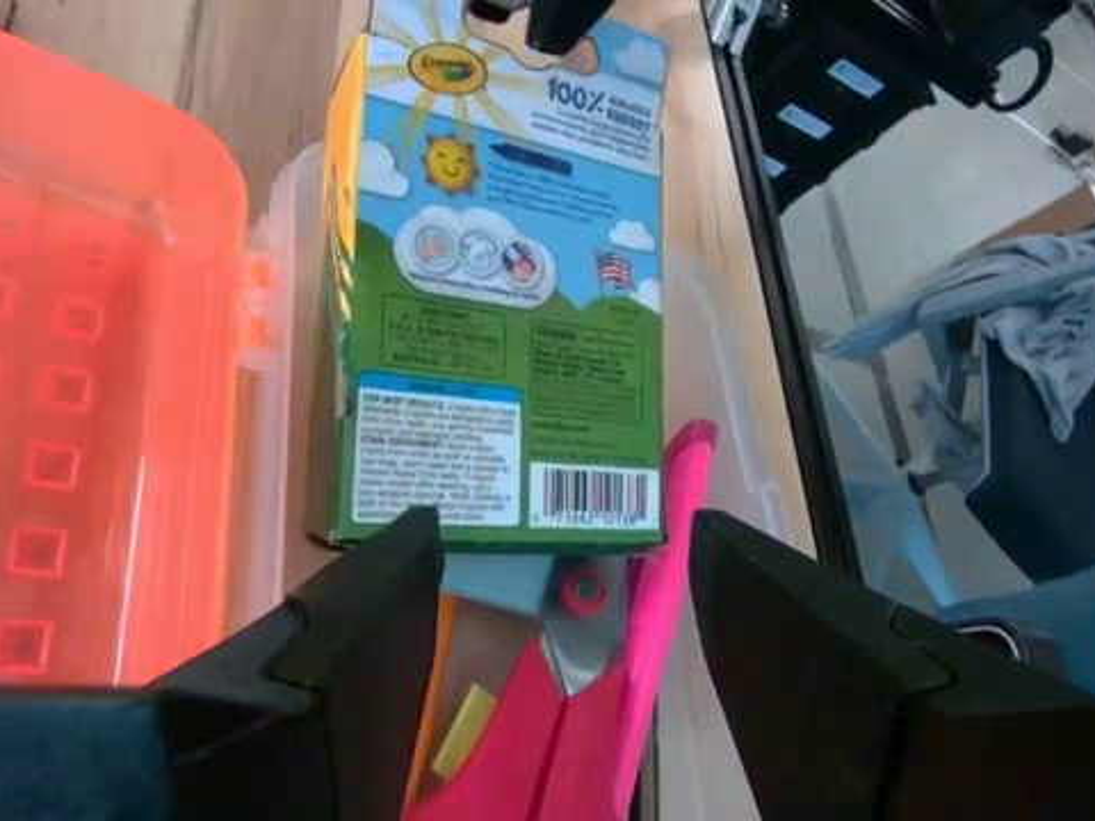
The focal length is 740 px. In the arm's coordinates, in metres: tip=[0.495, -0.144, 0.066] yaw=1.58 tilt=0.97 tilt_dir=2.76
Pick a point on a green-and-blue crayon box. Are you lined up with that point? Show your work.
Green-and-blue crayon box: at (496, 272)
Where the gripper would land if it went straight down: (397, 646)
Offset right in the picture ≈ -0.005 m, ignoring height (the point only appears right of the landing spot because of the viewpoint)
Offset up in the picture ≈ 0.064 m
Picture right, in the arm's axes = (cos(yaw), sin(yaw)) = (cos(1.58), sin(1.58)) = (-0.009, 1.000)
Picture up, in the arm's axes = (-sin(yaw), cos(yaw)) = (-1.000, -0.009)
Move = offset right × picture right + offset up × picture up = -0.005 × (-0.009, 1.000) + 0.064 × (-1.000, -0.009) = (-0.064, -0.006) m
Target = tip + move = (0.495, -0.144) + (-0.064, -0.006) = (0.431, -0.150) m
Length of the move = √((-0.064)² + (-0.006)²) = 0.064 m
Lined up (within 0.02 m)? 0.064 ≥ 0.02, so no
